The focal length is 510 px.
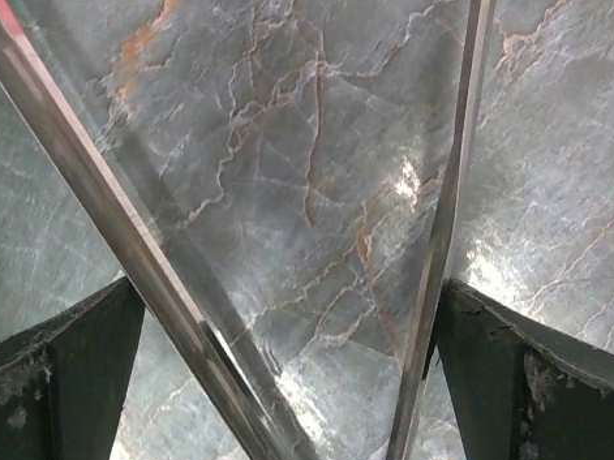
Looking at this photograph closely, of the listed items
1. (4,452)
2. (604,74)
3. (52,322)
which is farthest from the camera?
(604,74)

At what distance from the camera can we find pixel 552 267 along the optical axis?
0.152m

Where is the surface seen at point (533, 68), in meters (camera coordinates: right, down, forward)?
(0.063, -0.045, 0.142)

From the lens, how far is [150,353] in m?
0.165

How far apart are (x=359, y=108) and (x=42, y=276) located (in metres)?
0.114

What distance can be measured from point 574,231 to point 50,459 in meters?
0.144

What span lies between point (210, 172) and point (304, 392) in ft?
0.249

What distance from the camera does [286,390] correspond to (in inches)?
6.48

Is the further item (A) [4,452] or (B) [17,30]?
(B) [17,30]

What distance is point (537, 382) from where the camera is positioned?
0.089 m

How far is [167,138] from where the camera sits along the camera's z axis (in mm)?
152

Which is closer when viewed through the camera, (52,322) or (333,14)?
(52,322)

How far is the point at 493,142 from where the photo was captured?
14.6cm

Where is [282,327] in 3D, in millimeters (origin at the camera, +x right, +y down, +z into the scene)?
(-8, 31, 161)

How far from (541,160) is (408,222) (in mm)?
41

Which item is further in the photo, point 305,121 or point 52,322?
point 305,121

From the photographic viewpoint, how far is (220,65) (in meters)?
0.147

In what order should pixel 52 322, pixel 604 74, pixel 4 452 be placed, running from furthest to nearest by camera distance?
1. pixel 604 74
2. pixel 52 322
3. pixel 4 452

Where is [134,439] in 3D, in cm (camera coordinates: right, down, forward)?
(-5.9, 7.1, 17.1)

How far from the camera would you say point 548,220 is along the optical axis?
14.9 cm

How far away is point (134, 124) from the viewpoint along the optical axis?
151mm

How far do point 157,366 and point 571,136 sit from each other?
0.144 metres

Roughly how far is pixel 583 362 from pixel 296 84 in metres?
0.101
